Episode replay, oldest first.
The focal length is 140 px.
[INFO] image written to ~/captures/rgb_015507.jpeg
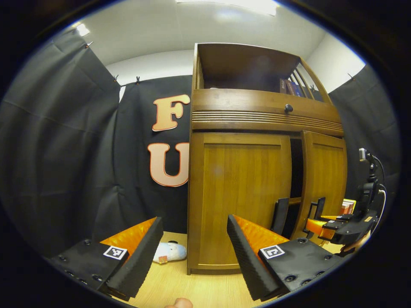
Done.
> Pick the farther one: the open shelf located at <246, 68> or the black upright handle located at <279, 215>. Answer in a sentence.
Of the open shelf located at <246, 68> and the black upright handle located at <279, 215>, the camera is farther from the open shelf.
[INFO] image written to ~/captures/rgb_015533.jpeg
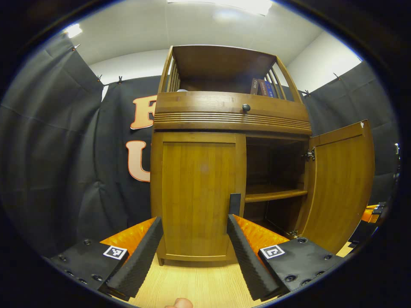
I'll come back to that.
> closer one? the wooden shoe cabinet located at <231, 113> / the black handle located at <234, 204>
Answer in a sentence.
Out of the wooden shoe cabinet located at <231, 113> and the black handle located at <234, 204>, closest to the camera is the black handle.
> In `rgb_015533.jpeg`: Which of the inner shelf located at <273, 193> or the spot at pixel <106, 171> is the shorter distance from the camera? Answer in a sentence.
The nearer to the camera, of the inner shelf located at <273, 193> and the spot at pixel <106, 171>, is the inner shelf located at <273, 193>.
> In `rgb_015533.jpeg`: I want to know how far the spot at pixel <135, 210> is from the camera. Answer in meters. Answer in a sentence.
The distance between the camera and the spot at pixel <135, 210> comes out to 0.888 meters.
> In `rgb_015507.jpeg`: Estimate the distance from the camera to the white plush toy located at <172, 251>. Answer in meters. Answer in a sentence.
The distance between the camera and the white plush toy located at <172, 251> comes out to 0.437 meters.
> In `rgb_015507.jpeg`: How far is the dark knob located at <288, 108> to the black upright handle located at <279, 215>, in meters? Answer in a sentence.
The 3D distance between the dark knob located at <288, 108> and the black upright handle located at <279, 215> comes to 0.337 meters.
